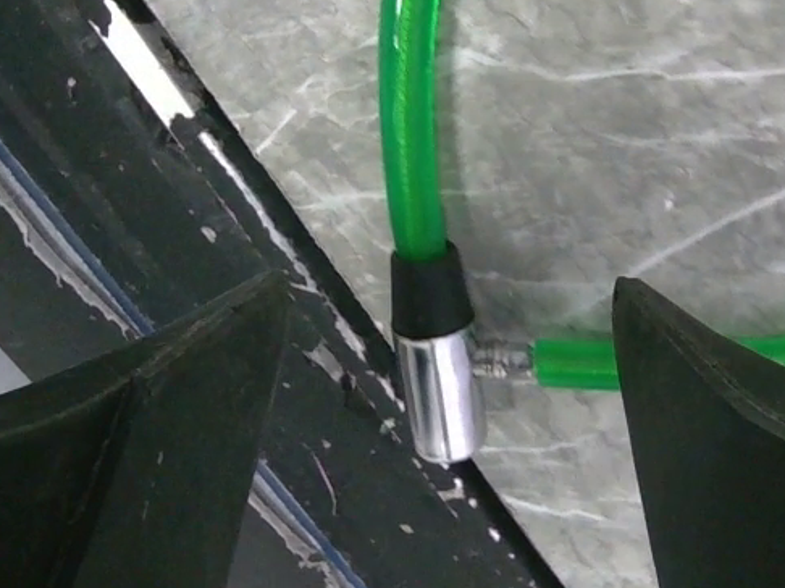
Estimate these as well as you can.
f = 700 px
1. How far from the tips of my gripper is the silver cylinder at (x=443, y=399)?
roughly 4.4cm
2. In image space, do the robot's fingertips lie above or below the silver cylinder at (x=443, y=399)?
above
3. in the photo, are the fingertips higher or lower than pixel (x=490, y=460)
higher
